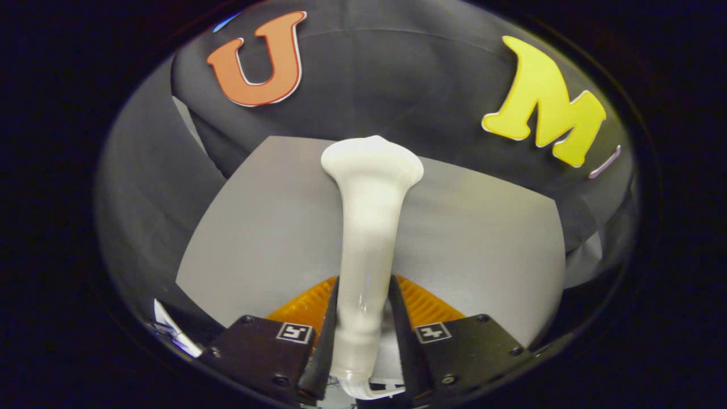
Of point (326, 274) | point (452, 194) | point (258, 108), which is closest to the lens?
point (326, 274)

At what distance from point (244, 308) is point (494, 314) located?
203 mm

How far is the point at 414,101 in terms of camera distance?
0.26 m

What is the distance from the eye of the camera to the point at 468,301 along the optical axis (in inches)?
4.20

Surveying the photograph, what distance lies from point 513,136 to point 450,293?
0.38 metres

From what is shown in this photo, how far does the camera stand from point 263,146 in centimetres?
20.3

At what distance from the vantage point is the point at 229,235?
133 mm

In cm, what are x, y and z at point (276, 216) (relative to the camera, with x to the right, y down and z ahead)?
(-8.0, 0.9, 14.5)

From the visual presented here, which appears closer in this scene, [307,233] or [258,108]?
[307,233]

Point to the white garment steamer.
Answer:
[366,238]

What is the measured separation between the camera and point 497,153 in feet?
1.05

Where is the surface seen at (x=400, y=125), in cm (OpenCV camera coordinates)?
(6.3, -18.3, 32.1)

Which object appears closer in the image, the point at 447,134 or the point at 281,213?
the point at 281,213

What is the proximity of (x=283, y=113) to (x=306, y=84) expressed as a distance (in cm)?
9.9

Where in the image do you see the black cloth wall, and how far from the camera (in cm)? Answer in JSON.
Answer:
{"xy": [397, 79], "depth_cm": 22.6}

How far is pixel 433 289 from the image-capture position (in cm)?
11.5

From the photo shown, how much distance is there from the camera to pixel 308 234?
5.40 inches

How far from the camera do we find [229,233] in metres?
0.13

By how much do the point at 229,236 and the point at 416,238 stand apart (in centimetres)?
16.9
